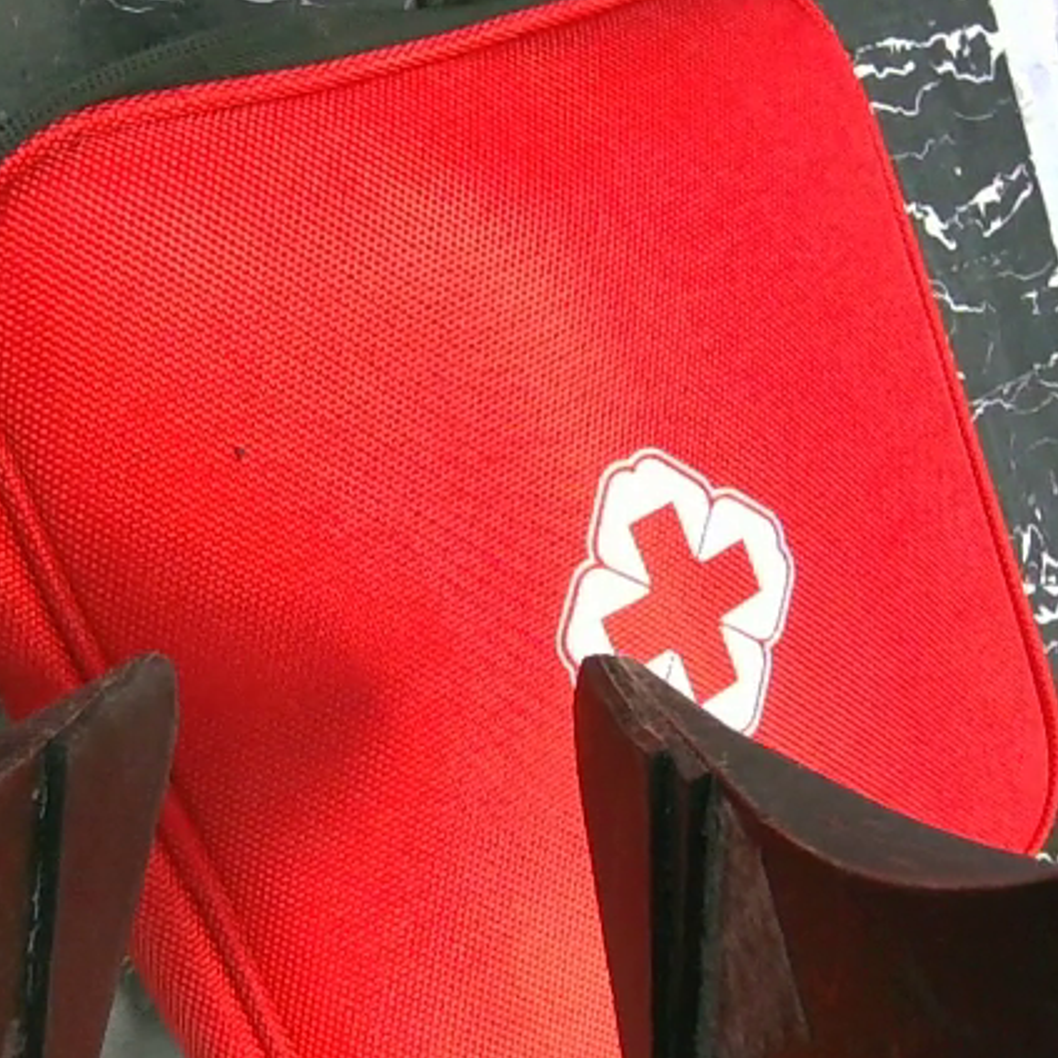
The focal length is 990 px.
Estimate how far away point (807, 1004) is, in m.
0.07
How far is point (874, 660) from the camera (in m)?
0.23
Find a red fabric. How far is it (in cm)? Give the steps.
Position in the image: (338, 348)
Opposite edges: (322, 66), (606, 973)
Apparent size = sqrt((606 - 322)**2 + (973 - 66)**2) = 950 px
True size ~ 18.1 cm
Distance from the camera = focal length * true size / apparent size = 990 * 18.1 / 950 = 18.9 cm
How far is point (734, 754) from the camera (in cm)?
9.9
